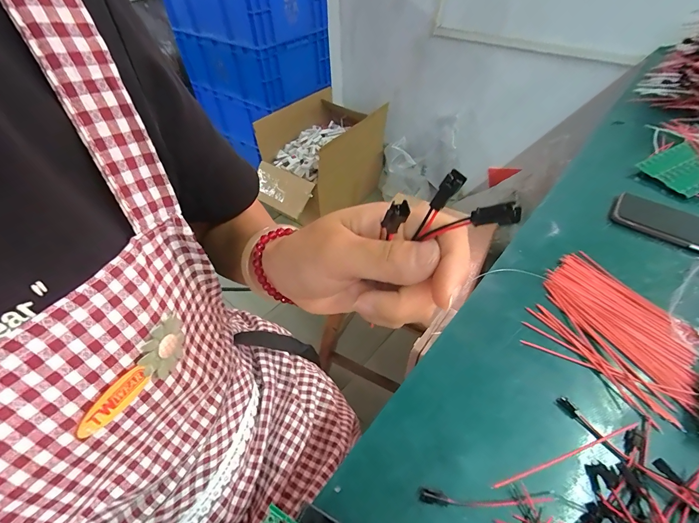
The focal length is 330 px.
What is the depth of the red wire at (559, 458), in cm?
26.7
